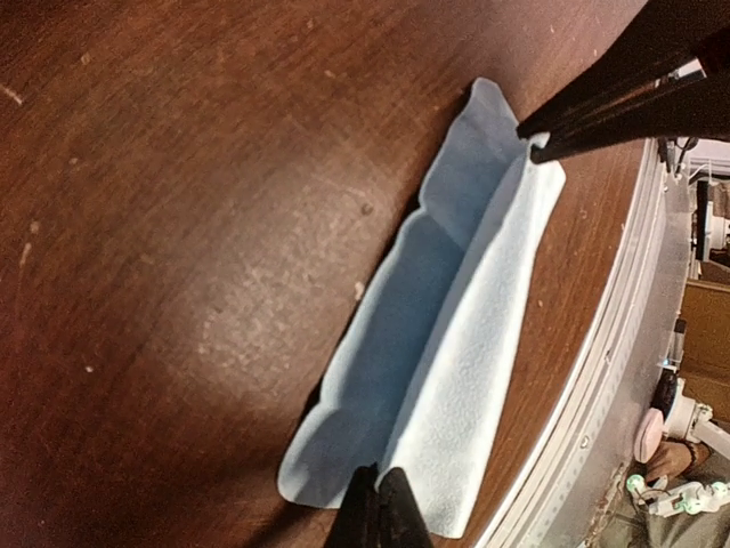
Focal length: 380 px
Operator: Please give distance of the spot at pixel [280, 457] from the spot at pixel [634, 264]. (in inches)
Robot: Estimated: 12.0 inches.
Operator: Please give distance of the spot at pixel [694, 290] from the spot at pixel [526, 491]. (in inches)
Robot: Estimated: 114.2 inches.
Operator: Please give distance of the spot at pixel [525, 101] from the spot at pixel [708, 323]. (in inches)
Robot: Estimated: 104.8 inches.
Operator: whats closer to the camera the spot at pixel [467, 208] or the spot at pixel [280, 457]
Robot: It looks like the spot at pixel [280, 457] is nearer.
Operator: The spot at pixel [634, 264] vs the spot at pixel [525, 101]: is the first one nearer the camera?
Robot: no
Operator: Find the distance between the spot at pixel [526, 491] and the camera. (in inches)
Robot: About 7.6 inches from the camera.
Operator: What depth would a depth sensor at the camera report for the spot at pixel [694, 290]? (in inches)
Robot: Around 82.5 inches.
